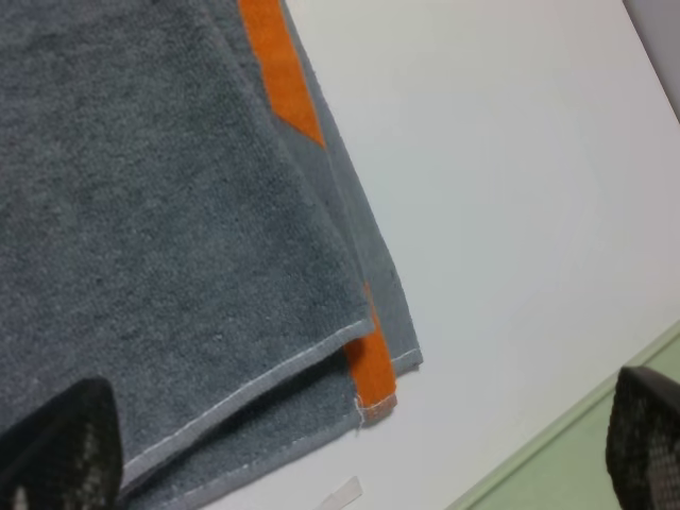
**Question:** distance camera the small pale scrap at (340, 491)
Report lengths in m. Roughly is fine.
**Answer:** approx. 0.25 meters

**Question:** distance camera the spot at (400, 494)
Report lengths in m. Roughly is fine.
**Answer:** approx. 0.26 meters

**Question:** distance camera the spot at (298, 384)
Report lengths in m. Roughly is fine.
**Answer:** approx. 0.25 meters

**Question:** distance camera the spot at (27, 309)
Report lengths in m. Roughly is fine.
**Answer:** approx. 0.21 meters

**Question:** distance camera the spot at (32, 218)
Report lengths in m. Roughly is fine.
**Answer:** approx. 0.21 meters

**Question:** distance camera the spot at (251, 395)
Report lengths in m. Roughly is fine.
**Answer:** approx. 0.23 meters

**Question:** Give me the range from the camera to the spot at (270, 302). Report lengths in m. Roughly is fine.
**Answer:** approx. 0.24 meters

